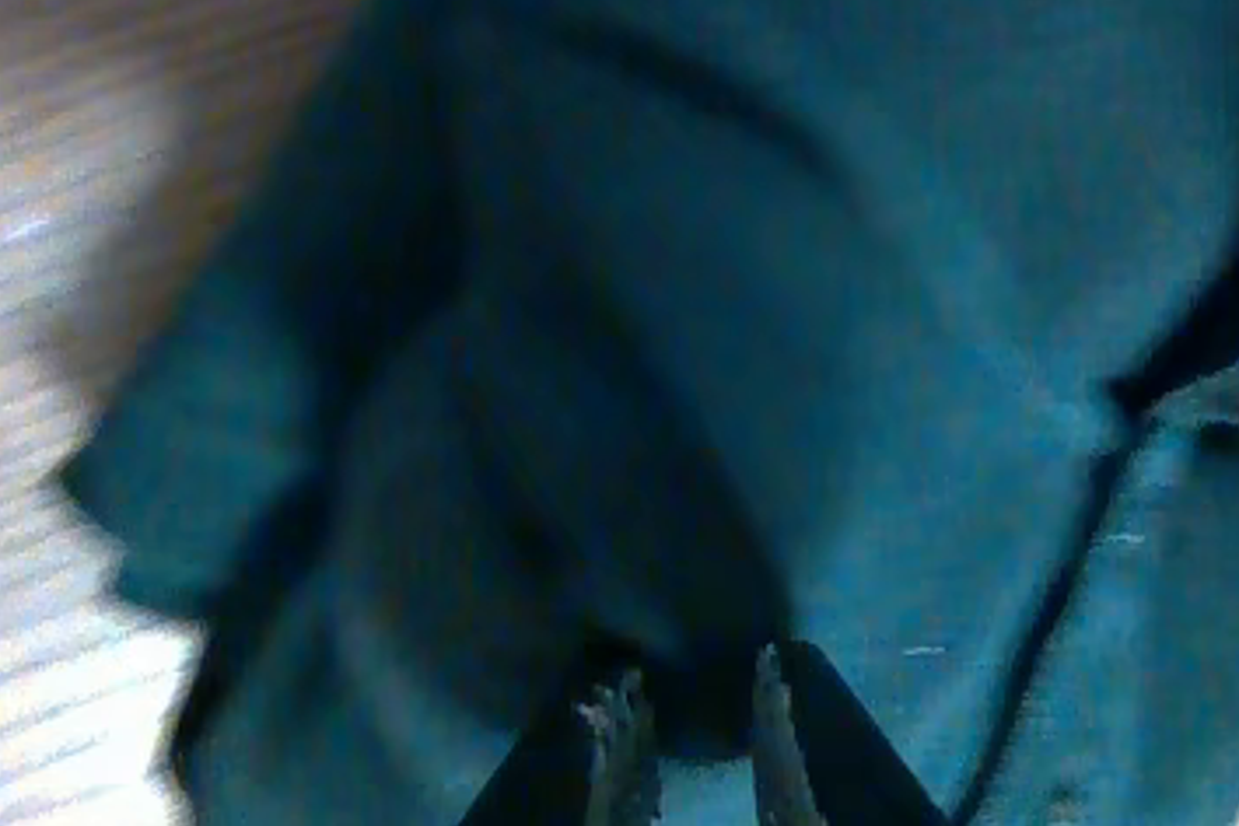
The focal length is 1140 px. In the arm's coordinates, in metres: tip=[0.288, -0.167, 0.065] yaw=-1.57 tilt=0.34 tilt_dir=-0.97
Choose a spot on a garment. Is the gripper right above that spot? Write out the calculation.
Garment: at (761, 187)
Spot straight below the gripper: (635, 575)
Error right in the picture ≈ 0.017 m
Error up in the picture ≈ 0.037 m
Picture right, in the arm's axes = (cos(yaw), sin(yaw)) = (cos(-1.57), sin(-1.57)) = (0.001, -1.000)
Picture up, in the arm's axes = (-sin(yaw), cos(yaw)) = (1.000, 0.001)
Move = error right · picture right + error up · picture up = 0.017 · (0.001, -1.000) + 0.037 · (1.000, 0.001) = (0.037, -0.017) m
Target = tip + move = (0.288, -0.167) + (0.037, -0.017) = (0.325, -0.184) m
Distance to move = √(0.037² + (-0.017)²) = 0.041 m
Lined up (within 0.02 m)? 0.041 ≥ 0.02, so no
